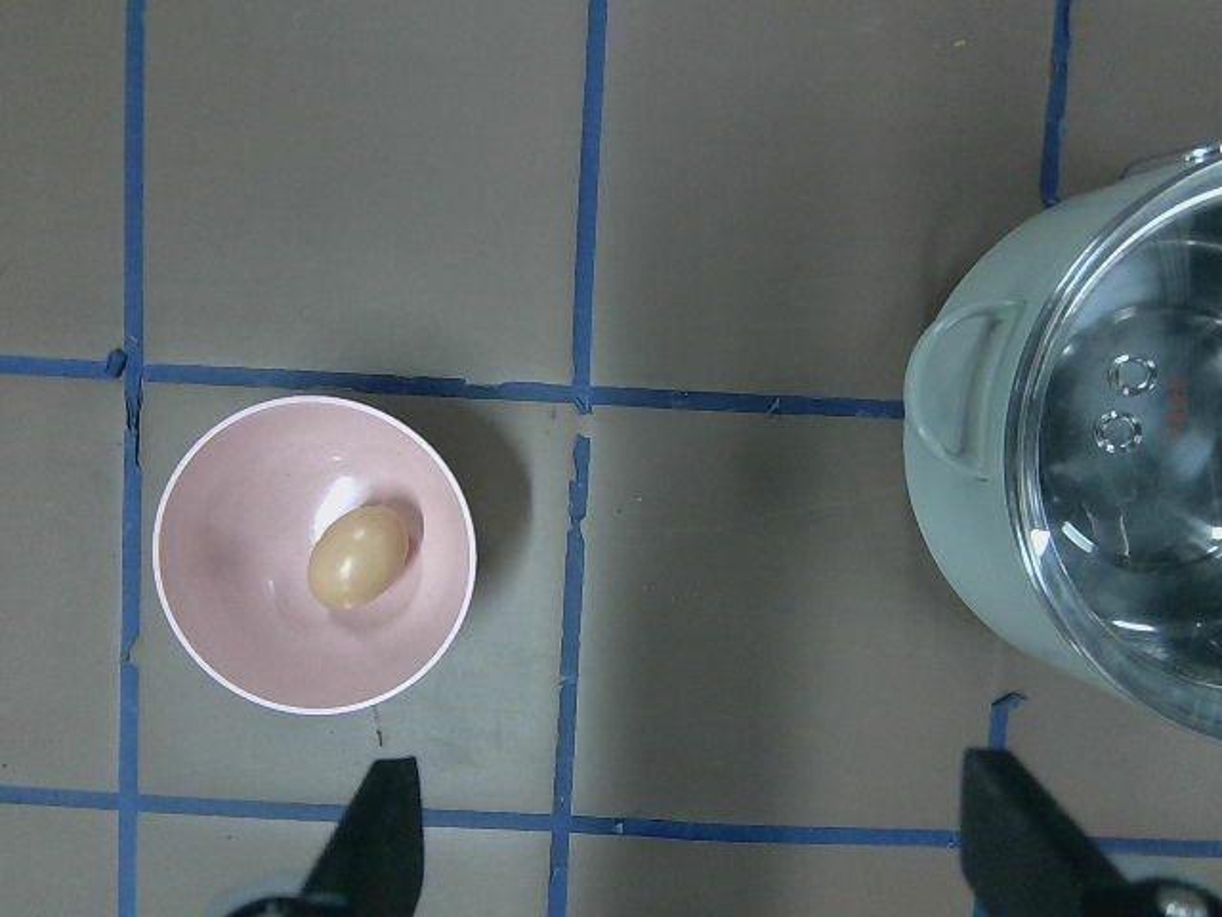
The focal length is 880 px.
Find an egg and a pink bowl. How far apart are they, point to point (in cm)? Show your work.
Egg: pixel (359, 554), depth ≈ 44.2 cm
Pink bowl: pixel (212, 633), depth ≈ 42.9 cm
Offset in the image plane ≈ 7.7 cm
Depth offset = 44.2 - 42.9 = 1.3 cm
Distance = sqrt(offset in the image plane^2 + depth offset^2) = sqrt(7.7^2 + 1.3^2) = 7.8 cm
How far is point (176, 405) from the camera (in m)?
0.472
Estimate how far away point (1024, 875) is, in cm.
12.3
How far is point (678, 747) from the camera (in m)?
0.489
